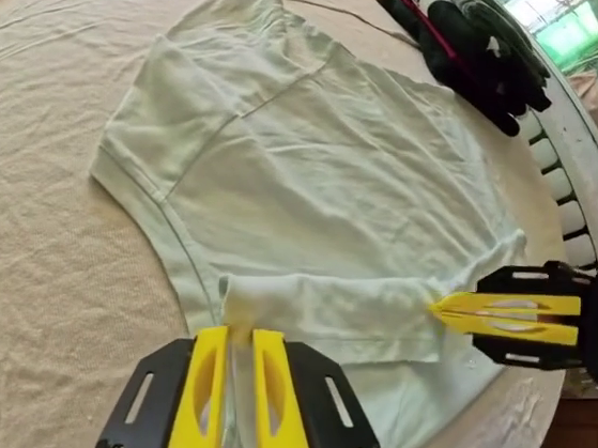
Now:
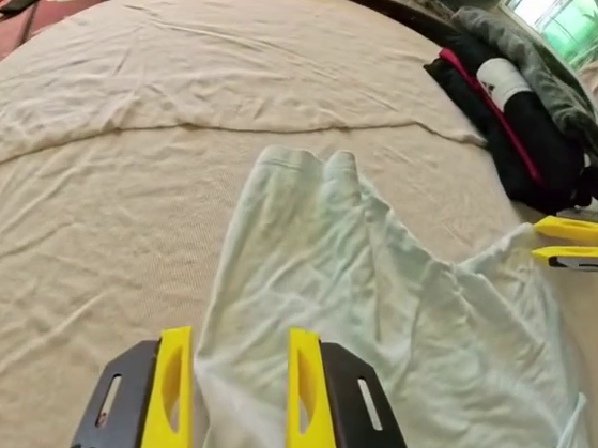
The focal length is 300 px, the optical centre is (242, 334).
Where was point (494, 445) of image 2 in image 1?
[413, 181]
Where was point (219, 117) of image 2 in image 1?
out of view
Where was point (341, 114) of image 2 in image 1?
out of view
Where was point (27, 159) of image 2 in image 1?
out of view
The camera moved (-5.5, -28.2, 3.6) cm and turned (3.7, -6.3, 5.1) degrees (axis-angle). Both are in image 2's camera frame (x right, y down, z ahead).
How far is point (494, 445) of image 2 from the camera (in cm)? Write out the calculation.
Same point in image 1: (413, 181)
Lens distortion: too large to triangulate
Depth by eye ≈ 22.9 cm
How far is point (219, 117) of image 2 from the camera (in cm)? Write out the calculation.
Same point in image 1: out of view, so can't triangulate
Depth by eye ≈ 24.7 cm
